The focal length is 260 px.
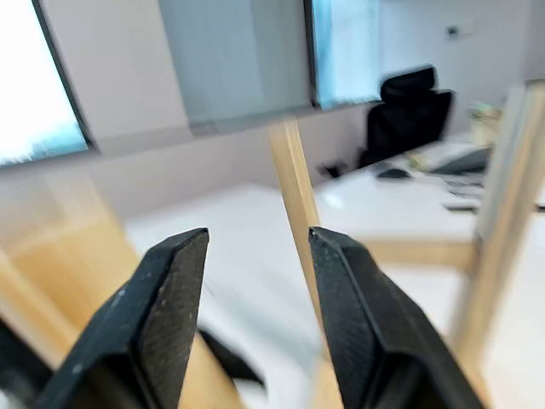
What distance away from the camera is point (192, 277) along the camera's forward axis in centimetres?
8.4

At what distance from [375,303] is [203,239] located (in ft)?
0.205

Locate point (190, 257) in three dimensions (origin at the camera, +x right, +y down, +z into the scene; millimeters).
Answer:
(-24, 12, 82)

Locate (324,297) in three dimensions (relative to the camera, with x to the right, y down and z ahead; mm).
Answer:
(18, 25, 83)

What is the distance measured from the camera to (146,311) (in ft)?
0.184

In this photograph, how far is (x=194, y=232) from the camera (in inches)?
3.64

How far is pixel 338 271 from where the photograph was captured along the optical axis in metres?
0.070

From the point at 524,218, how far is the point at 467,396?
0.141 m

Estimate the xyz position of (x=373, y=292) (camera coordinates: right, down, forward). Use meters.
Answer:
(0.024, 0.017, 0.060)

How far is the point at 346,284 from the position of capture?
65 millimetres

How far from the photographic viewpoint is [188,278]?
0.262 feet

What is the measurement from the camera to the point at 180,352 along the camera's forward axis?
0.071 m

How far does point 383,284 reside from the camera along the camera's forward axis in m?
0.062

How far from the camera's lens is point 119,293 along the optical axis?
0.061 metres
